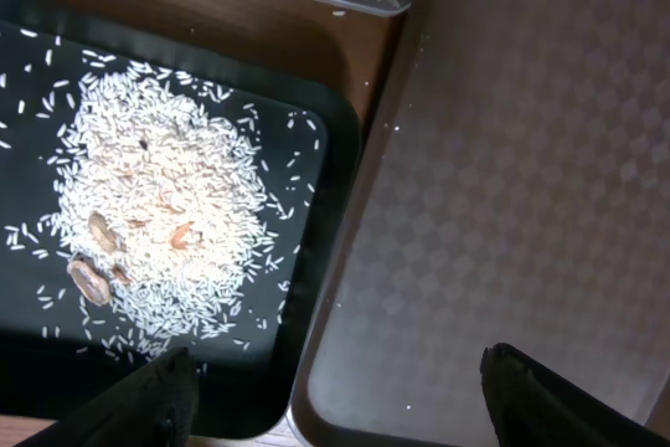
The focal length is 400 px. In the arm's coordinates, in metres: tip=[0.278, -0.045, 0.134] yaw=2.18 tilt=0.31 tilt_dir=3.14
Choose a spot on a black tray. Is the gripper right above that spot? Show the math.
Black tray: pixel (15, 373)
Where the gripper would land: (289, 234)
Offset right in the image ≈ -0.145 m
Offset up in the image ≈ -0.068 m
Image right, in the arm's axes = (cos(yaw), sin(yaw)) = (cos(2.18), sin(2.18)) = (-0.572, 0.820)
Image up, in the arm's axes = (-sin(yaw), cos(yaw)) = (-0.820, -0.572)
Move = offset right × image right + offset up × image up = -0.145 × (-0.572, 0.820) + (-0.068) × (-0.820, -0.572) = (0.139, -0.080) m
New position = tip + move = (0.278, -0.045) + (0.139, -0.080) = (0.417, -0.125) m
Distance to move = √(0.139² + (-0.080)²) = 0.160 m
Lined up (within 0.02 m)? 0.160 ≥ 0.02, so no
